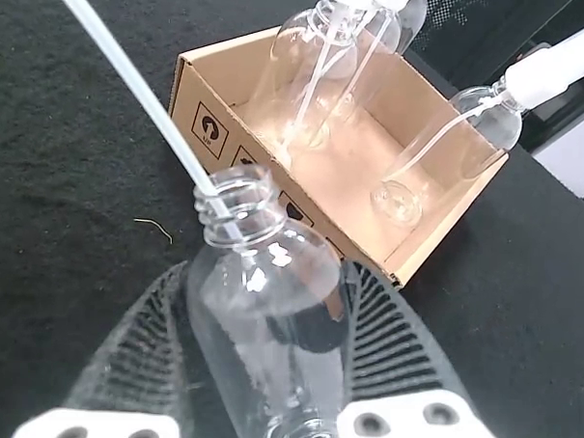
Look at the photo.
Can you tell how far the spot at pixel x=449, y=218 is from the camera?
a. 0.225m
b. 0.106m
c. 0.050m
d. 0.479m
a
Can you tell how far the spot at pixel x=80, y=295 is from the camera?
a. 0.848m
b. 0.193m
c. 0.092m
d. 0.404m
b
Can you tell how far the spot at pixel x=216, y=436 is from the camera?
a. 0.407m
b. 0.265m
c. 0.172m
c
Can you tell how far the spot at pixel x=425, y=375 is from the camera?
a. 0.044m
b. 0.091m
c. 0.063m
b
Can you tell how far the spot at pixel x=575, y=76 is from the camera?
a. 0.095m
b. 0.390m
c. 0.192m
c
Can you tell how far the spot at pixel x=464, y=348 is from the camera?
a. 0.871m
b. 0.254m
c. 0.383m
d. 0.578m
b
